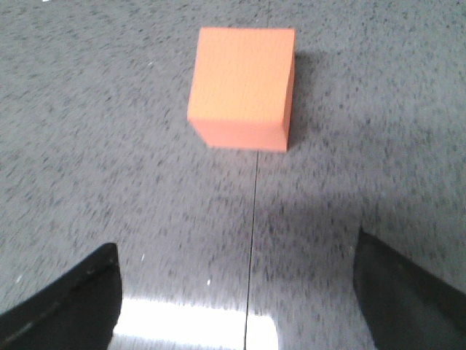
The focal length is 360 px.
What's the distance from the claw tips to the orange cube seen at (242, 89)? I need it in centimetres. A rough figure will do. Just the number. 13
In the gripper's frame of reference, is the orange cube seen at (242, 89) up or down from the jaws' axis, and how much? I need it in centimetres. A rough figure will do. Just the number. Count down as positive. -4
